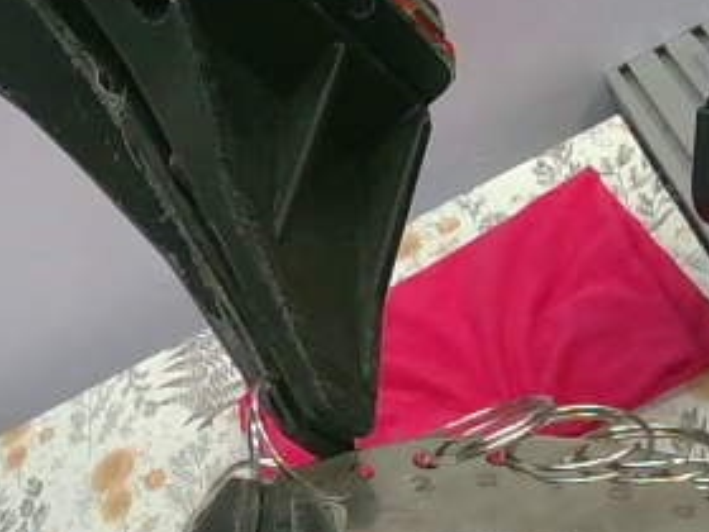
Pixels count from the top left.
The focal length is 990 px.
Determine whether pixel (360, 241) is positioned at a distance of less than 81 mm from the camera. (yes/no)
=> No
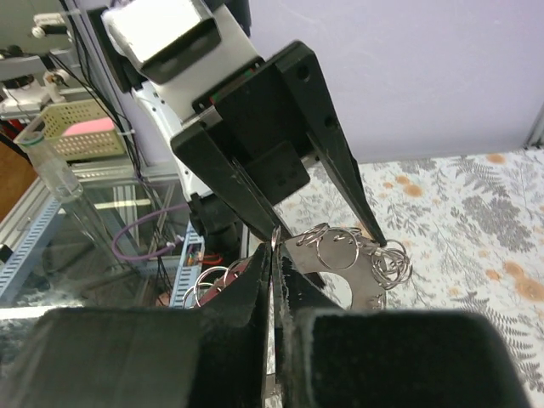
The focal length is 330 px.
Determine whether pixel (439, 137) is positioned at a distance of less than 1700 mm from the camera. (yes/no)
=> Yes
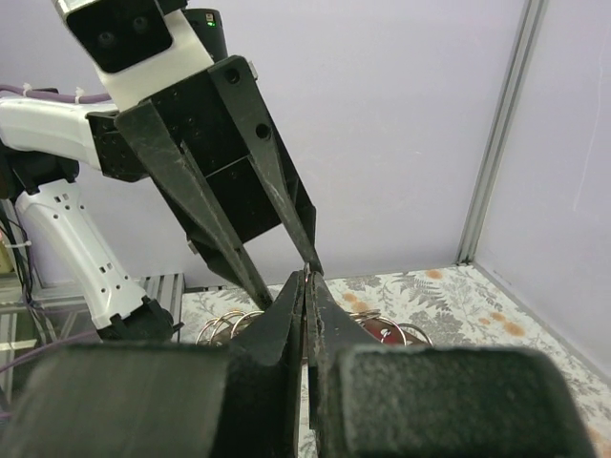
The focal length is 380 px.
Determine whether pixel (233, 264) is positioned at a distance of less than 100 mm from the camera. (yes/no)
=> No
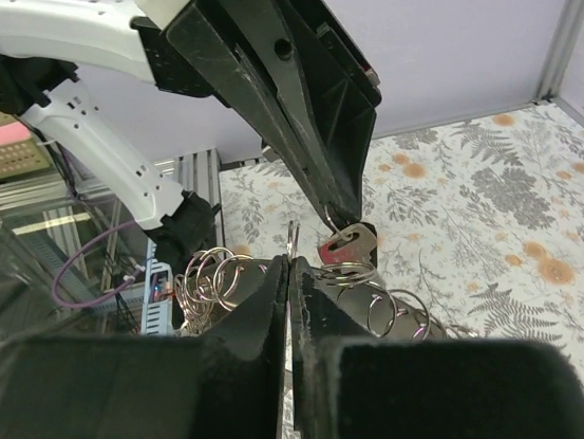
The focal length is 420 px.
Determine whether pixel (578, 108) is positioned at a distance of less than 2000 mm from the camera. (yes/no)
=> Yes
